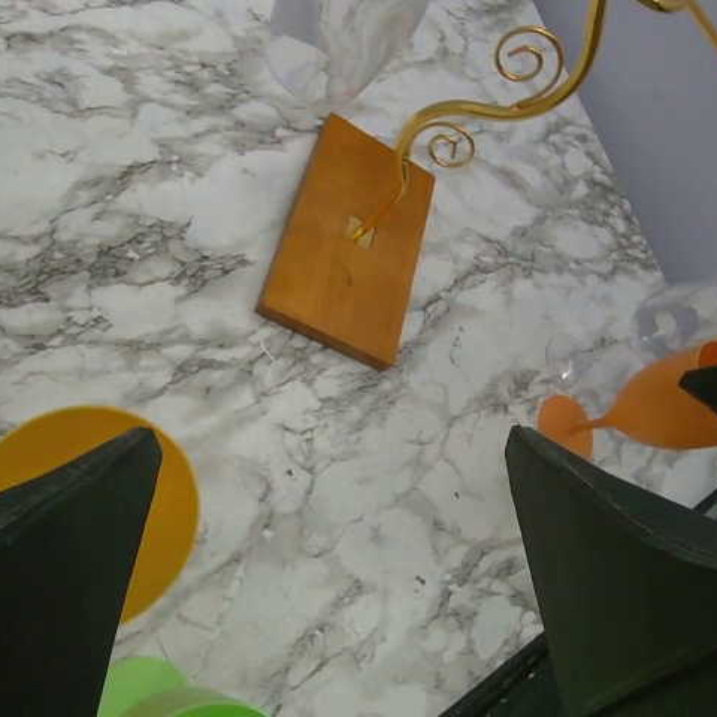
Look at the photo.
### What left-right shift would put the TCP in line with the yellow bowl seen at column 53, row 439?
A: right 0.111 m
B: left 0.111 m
B

